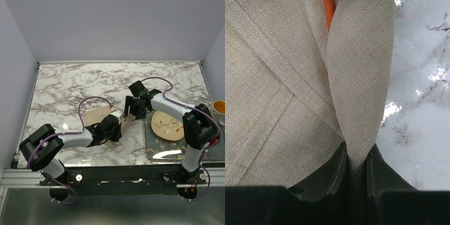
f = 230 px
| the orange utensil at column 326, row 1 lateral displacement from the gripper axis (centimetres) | left 1.8 |
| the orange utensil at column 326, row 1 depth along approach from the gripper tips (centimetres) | 5.3 |
